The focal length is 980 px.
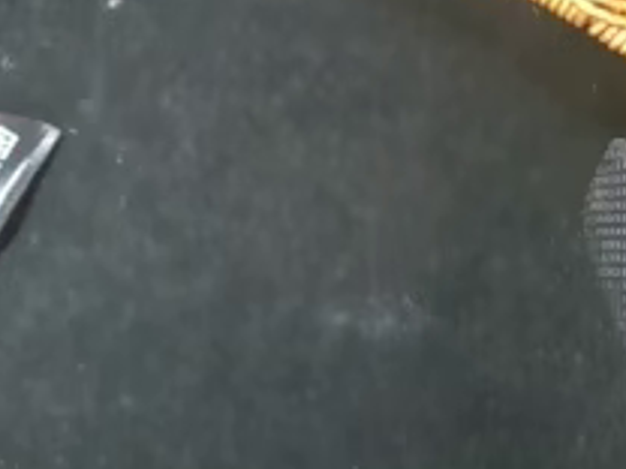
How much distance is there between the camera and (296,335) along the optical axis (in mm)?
245

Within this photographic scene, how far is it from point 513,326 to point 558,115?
0.060 metres

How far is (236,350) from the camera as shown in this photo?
0.799 ft

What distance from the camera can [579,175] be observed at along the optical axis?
0.857ft

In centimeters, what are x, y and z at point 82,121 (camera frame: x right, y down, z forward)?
(-6.6, -3.2, 27.1)

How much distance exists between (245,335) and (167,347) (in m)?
0.020

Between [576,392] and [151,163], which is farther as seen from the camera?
[151,163]

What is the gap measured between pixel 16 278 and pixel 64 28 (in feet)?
0.261

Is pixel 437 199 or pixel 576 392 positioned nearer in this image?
pixel 576 392

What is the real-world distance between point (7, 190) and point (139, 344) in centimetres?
5.8

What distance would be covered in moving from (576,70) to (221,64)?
9.6 centimetres

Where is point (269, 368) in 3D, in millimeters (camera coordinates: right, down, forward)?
(-12, 33, 242)

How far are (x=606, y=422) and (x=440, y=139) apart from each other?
3.20 inches

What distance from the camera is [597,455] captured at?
233 mm

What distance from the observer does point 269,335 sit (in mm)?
245

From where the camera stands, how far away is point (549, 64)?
0.901 feet

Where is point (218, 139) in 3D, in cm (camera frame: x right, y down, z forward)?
(-2.7, -2.6, 26.7)

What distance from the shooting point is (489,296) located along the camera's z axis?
0.249 meters

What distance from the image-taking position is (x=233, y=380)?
24.1 centimetres

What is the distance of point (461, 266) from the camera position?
9.91 inches
